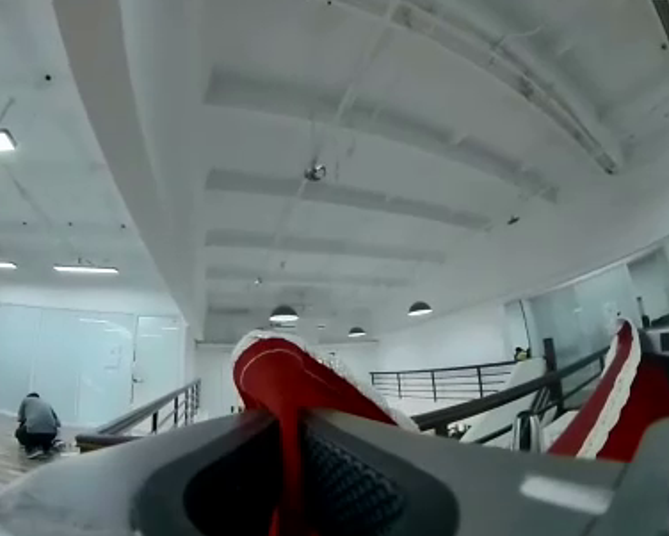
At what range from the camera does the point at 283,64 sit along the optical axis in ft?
6.504

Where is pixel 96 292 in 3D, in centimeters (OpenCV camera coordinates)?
(-482.9, 51.1, 417.5)

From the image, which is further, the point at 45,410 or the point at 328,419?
the point at 45,410

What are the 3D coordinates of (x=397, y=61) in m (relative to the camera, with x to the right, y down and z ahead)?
(0.617, -1.782, 2.047)

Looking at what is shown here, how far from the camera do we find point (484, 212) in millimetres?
4969

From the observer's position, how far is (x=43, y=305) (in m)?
3.485

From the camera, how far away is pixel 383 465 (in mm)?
67

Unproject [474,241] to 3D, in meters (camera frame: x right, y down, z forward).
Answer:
(3.083, -0.585, 5.794)

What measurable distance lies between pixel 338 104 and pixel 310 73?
1.464 ft

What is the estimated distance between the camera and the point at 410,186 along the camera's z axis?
4.017m

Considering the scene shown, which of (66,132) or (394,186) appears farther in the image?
(394,186)

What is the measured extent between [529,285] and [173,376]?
7.239 meters

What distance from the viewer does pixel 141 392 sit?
3.925 metres

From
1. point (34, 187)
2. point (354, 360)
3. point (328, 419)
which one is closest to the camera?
point (328, 419)

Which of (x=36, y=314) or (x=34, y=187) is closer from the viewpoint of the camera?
(x=34, y=187)

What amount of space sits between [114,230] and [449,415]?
5.282 meters

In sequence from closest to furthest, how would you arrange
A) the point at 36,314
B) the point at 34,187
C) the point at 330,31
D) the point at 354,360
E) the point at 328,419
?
1. the point at 328,419
2. the point at 330,31
3. the point at 34,187
4. the point at 36,314
5. the point at 354,360

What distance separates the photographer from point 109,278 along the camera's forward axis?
4381mm

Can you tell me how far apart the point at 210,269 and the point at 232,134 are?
3.412 meters

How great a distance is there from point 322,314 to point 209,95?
6.719m

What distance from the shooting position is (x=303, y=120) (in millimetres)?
2411

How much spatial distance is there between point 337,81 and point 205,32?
1.212 m

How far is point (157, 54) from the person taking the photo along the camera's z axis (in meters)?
0.798
